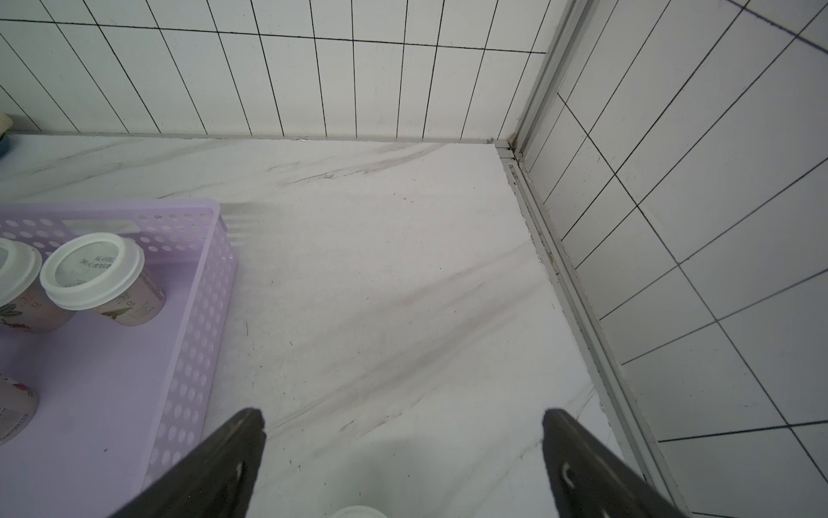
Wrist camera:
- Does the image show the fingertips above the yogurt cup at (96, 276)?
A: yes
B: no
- B: no
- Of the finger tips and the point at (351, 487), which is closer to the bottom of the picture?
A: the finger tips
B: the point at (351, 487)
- B: the point at (351, 487)
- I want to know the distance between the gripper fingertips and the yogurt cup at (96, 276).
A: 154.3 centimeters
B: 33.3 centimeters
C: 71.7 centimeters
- B: 33.3 centimeters
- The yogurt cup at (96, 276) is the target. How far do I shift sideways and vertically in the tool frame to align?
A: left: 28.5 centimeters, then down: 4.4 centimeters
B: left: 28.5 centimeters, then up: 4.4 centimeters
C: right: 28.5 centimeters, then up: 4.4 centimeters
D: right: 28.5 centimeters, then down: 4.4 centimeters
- A: left: 28.5 centimeters, then down: 4.4 centimeters
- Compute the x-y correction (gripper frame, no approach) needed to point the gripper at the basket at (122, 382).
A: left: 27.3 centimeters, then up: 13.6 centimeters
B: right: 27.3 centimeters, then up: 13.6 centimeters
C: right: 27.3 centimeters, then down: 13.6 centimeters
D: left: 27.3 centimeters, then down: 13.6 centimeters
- D: left: 27.3 centimeters, then down: 13.6 centimeters
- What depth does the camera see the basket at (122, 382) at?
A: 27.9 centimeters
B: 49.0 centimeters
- A: 27.9 centimeters
